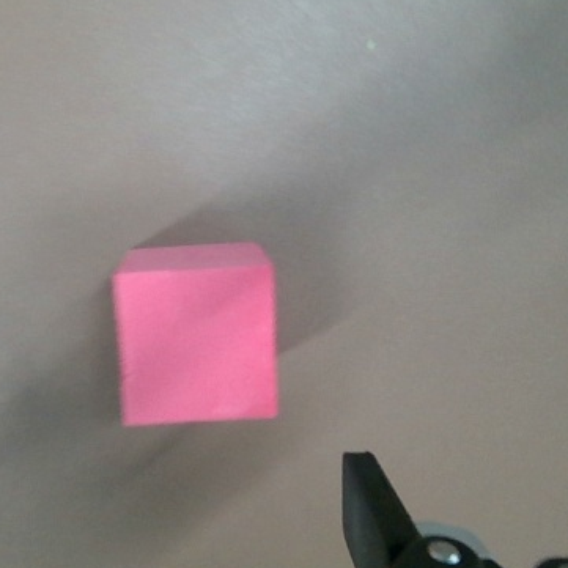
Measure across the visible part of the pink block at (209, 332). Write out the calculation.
Actual size ≈ 5.8 cm
Endpoints: (119, 338), (274, 329)
Size in pixels = sqrt((274 - 119)^2 + (338 - 329)^2) = 155 px
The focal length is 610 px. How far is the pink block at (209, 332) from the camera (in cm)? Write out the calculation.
Depth = focal length * actual size / size in pixels = 610 * 5.8 / 155 = 22.8 cm
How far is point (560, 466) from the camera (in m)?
0.297
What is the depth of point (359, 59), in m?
0.270
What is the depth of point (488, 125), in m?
0.274
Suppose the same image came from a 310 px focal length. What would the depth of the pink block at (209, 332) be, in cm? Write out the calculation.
Depth = focal length * actual size / size in pixels = 310 * 5.8 / 155 = 11.6 cm
